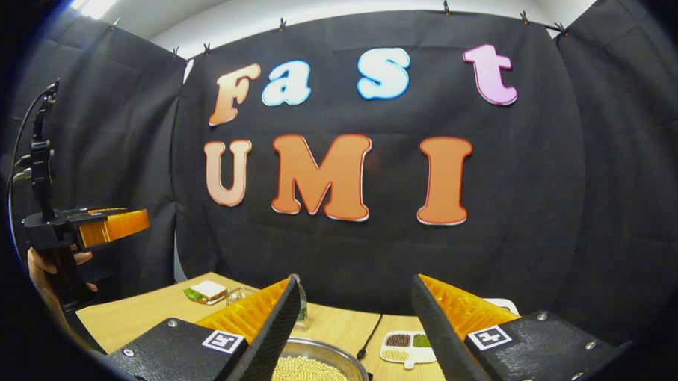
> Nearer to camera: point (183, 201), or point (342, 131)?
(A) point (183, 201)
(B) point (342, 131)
B
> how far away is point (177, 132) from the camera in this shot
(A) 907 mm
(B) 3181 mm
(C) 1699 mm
A
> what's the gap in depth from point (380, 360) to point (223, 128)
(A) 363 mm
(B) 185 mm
A
